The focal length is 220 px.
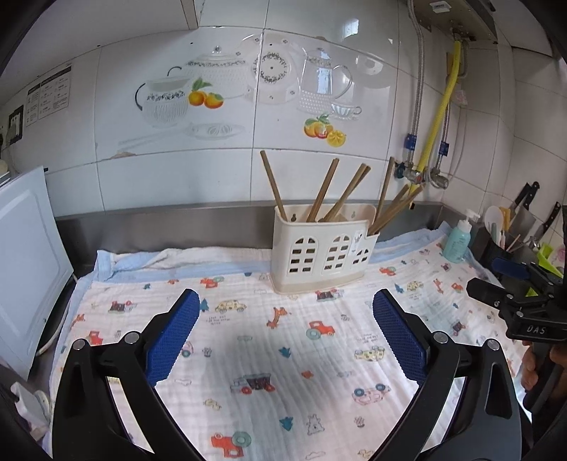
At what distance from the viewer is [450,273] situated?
0.449 m

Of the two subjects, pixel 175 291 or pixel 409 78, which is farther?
pixel 409 78

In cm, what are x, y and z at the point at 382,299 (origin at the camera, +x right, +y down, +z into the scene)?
(4.9, 3.6, 10.0)

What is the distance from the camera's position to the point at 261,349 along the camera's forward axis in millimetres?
270

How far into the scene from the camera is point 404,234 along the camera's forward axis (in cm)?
59.7

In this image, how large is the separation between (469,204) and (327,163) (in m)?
0.514

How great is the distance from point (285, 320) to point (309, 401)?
0.138 metres

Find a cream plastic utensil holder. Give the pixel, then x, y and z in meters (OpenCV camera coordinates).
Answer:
(319,255), at (0.054, 0.041, 0.348)

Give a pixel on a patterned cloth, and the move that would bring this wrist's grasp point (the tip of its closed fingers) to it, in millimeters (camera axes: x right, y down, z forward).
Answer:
(269, 347), offset (-23, 131, 144)

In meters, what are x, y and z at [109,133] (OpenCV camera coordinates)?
(-0.336, -0.183, 0.283)

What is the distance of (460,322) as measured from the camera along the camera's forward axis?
11.97 inches

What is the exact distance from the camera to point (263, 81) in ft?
1.095

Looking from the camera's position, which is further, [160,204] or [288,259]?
[160,204]

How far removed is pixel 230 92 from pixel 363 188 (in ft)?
1.224

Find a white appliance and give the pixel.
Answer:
(24, 255)

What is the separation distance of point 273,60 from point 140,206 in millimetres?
389

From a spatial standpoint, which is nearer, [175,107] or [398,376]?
[398,376]

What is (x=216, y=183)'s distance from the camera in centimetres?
40.6

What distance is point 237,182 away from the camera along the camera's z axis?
41.9cm

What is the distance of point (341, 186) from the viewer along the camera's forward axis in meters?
0.491
